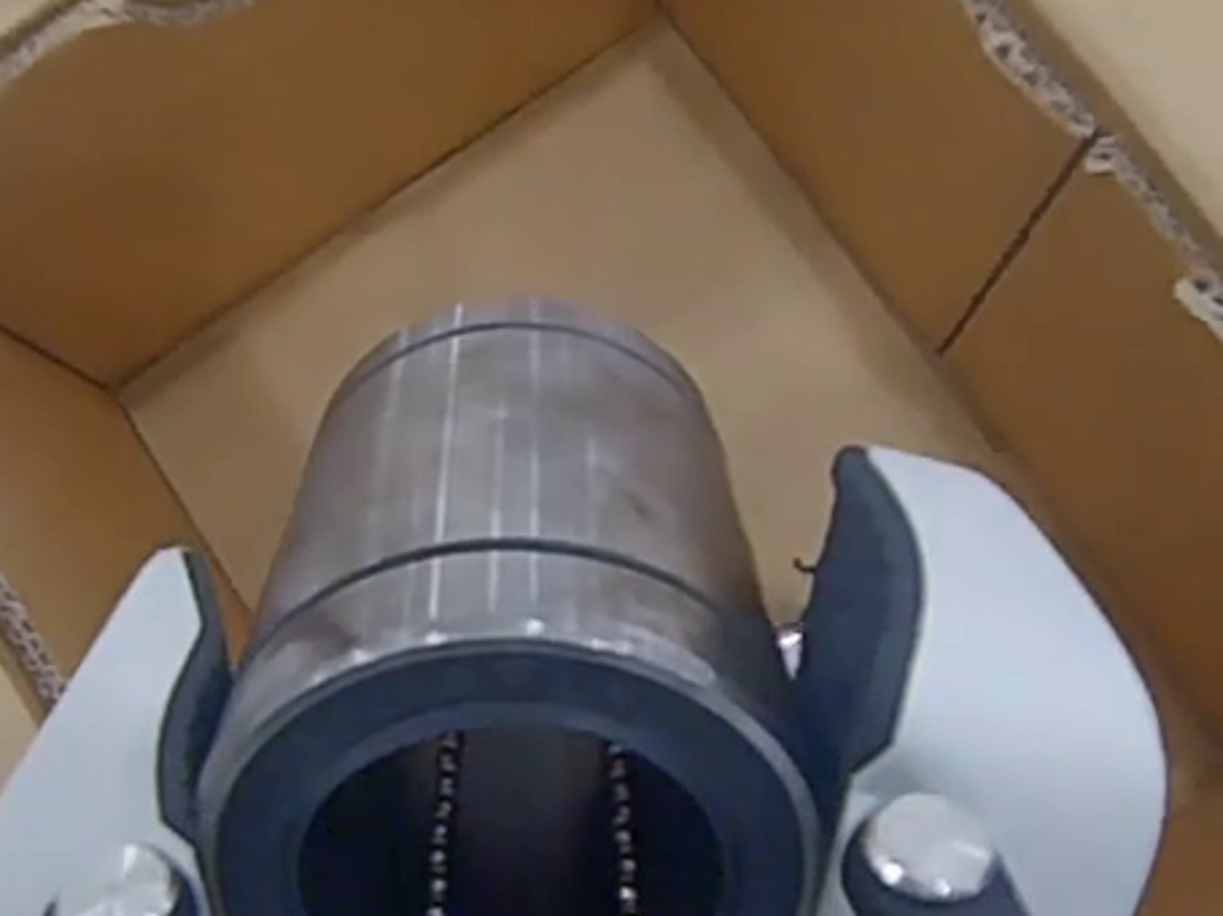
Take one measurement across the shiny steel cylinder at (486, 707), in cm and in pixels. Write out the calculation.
Real span ≈ 4.4 cm
Edge pixels: (205, 770), (776, 643)
Apparent span = √((776 − 205)² + (770 − 643)²) = 585 px
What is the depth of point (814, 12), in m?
0.31
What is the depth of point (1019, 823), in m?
0.09
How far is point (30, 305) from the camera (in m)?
0.35
